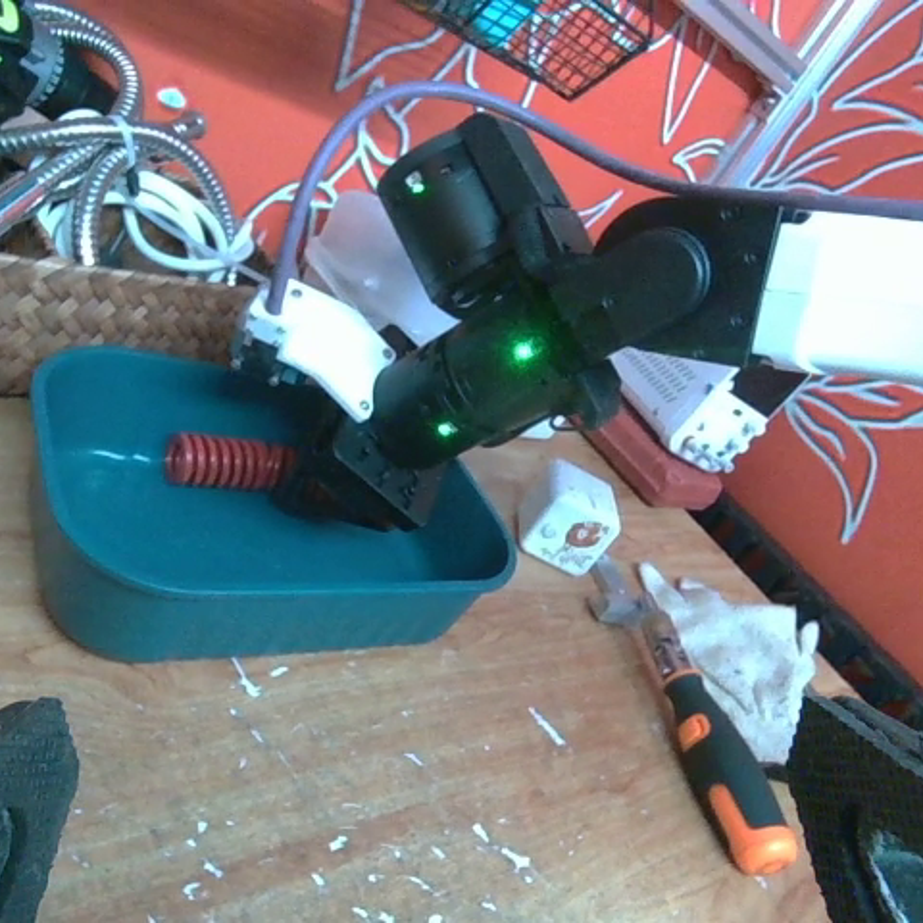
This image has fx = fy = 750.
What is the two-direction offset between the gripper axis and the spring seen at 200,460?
You'd move 12.6 centimetres to the left and 10.0 centimetres down.
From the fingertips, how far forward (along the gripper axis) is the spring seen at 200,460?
29.8 centimetres from the fingertips.
